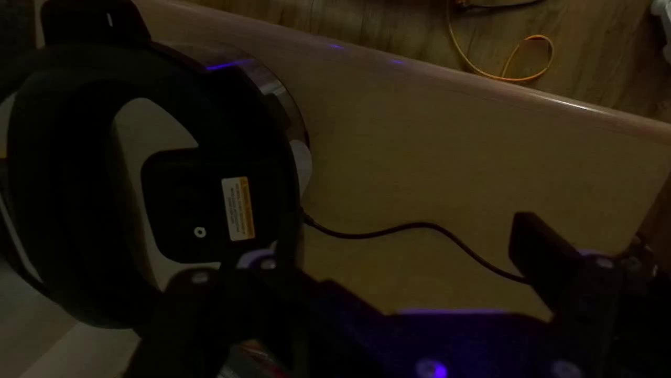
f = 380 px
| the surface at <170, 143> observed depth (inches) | 11.4 |
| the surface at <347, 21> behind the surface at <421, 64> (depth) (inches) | 28.3 |
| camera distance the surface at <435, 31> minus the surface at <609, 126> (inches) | 28.1 |
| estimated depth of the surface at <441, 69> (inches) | 20.3 |
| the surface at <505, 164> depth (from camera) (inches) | 21.2 |
